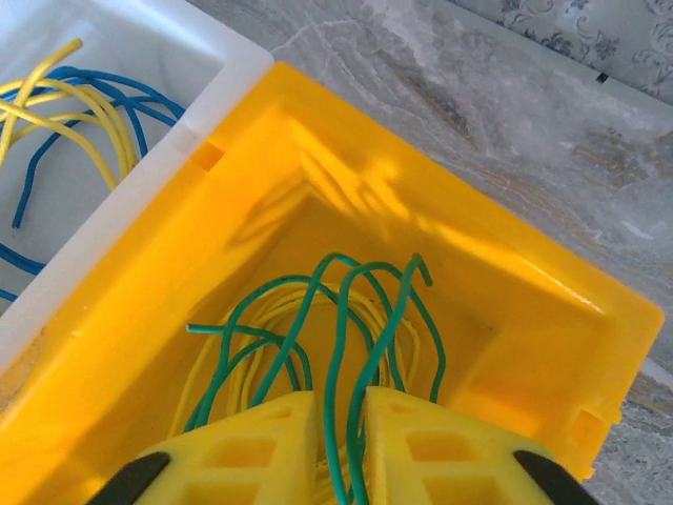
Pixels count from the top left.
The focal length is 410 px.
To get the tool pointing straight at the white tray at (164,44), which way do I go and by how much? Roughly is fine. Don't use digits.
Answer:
six centimetres left, eight centimetres up
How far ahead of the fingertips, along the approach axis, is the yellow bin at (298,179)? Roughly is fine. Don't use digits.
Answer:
eight centimetres
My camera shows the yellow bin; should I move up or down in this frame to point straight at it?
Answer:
up
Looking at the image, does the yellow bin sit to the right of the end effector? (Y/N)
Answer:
N
